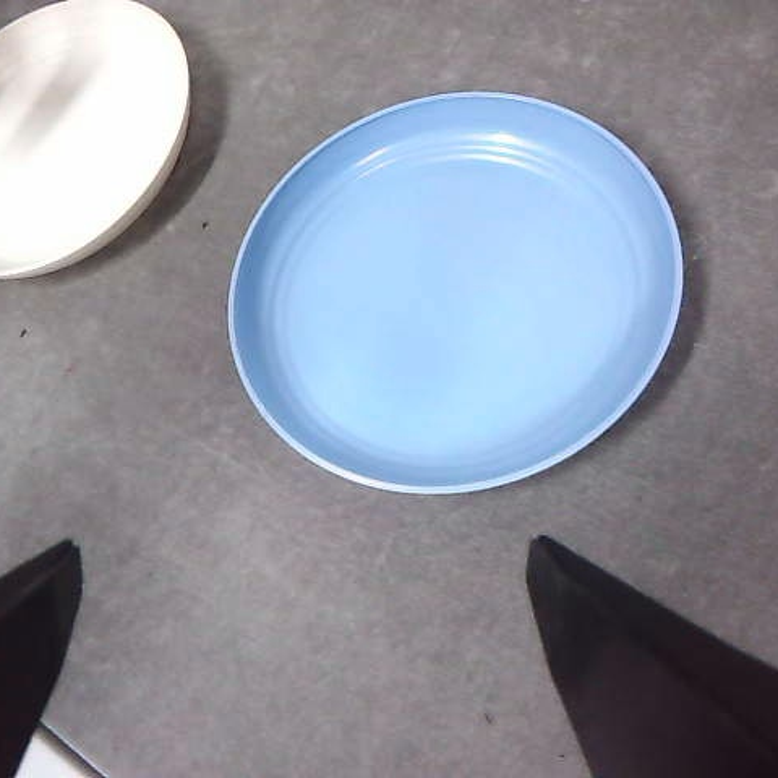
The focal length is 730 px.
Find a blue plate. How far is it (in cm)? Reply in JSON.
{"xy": [456, 287], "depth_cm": 34.5}
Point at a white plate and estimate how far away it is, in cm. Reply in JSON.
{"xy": [23, 182], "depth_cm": 45.6}
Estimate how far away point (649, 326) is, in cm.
30.0
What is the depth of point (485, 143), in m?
0.361
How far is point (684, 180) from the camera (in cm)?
33.6
